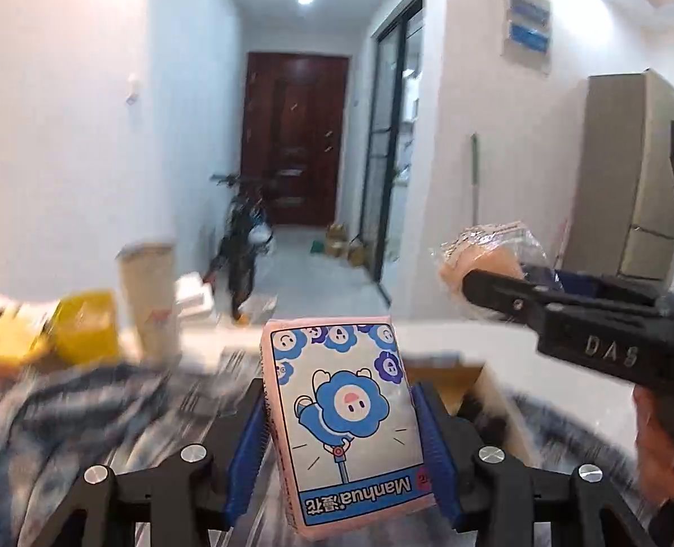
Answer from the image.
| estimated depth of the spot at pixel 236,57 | 288 centimeters |
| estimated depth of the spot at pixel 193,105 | 183 centimeters |
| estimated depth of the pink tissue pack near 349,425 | 9 centimeters |
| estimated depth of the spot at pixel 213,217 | 276 centimeters |
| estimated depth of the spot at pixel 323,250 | 347 centimeters |
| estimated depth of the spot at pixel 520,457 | 29 centimeters |
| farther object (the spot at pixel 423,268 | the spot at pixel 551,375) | the spot at pixel 423,268 |
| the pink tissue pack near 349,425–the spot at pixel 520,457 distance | 31 centimeters |
